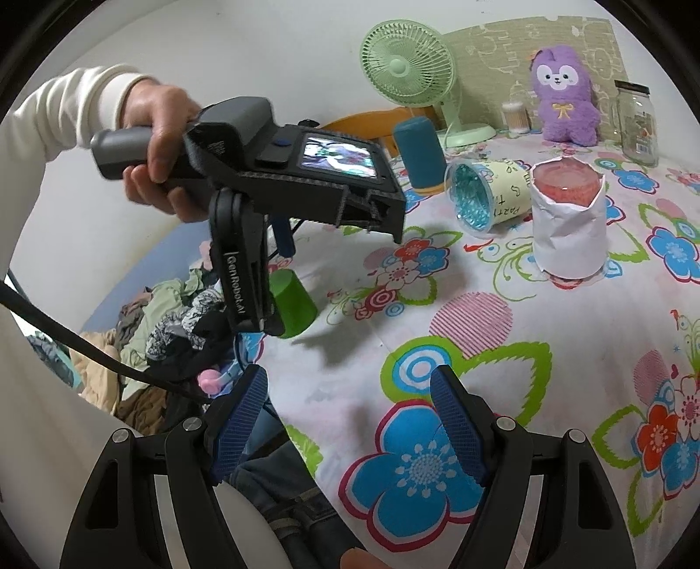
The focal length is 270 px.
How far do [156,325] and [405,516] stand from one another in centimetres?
119.7

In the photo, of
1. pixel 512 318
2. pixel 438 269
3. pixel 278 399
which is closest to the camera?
pixel 512 318

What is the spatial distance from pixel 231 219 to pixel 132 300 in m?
1.436

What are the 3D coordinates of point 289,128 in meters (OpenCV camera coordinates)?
(-0.039, -0.112, 0.149)

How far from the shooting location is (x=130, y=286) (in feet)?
3.511

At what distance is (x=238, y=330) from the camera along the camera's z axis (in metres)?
0.158

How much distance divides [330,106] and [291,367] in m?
1.094

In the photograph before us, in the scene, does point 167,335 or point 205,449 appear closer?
point 205,449

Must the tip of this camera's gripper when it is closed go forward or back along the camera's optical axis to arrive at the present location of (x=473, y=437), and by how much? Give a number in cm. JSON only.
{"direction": "back", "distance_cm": 6.0}

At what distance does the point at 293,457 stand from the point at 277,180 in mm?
337

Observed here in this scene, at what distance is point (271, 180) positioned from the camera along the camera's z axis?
0.366ft

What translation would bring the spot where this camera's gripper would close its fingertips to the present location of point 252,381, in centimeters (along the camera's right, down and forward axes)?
(-3.9, -0.4, -3.1)

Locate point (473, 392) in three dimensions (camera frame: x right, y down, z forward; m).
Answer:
(0.071, 0.054, 0.136)

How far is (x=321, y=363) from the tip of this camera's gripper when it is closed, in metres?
0.081

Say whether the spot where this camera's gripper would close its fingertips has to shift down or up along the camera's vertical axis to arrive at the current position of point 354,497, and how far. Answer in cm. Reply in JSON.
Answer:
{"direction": "down", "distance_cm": 7.1}

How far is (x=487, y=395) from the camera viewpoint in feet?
0.428

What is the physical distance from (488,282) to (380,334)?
0.310 feet

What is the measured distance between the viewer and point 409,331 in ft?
0.631

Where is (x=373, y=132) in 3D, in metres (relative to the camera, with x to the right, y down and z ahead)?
(0.088, -0.587, 0.821)

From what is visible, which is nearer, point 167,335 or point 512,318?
point 512,318

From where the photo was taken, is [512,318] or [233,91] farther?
[233,91]

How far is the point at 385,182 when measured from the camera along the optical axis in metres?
0.136

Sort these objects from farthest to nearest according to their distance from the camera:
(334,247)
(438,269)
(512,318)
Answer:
(334,247)
(438,269)
(512,318)

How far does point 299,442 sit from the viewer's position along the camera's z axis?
159 millimetres

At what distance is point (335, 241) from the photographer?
1.177 ft

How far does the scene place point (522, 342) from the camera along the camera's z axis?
0.142 meters

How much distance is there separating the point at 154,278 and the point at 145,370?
0.558 meters
